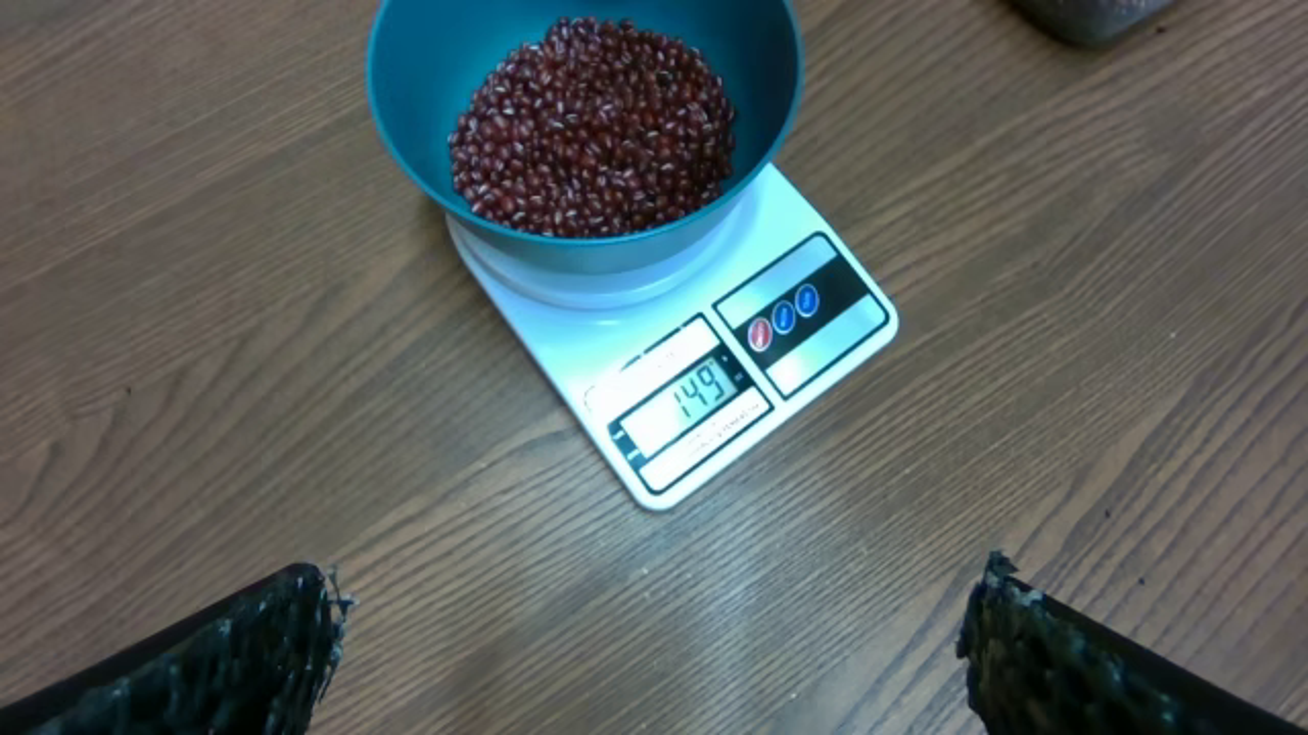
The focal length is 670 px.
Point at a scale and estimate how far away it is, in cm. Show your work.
Position in the image: (687, 348)
Opposite edges: (546, 374), (797, 191)
Apparent size = √((797 − 546)² + (374 − 191)²) = 311 px
True size ≈ 15.1 cm
Distance from the camera = focal length × true size / apparent size = 670 × 15.1 / 311 = 32.5 cm
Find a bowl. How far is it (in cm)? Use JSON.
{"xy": [442, 41], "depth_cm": 28.7}
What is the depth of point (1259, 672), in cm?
28.3
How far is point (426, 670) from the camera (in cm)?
27.7
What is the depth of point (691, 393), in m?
0.299
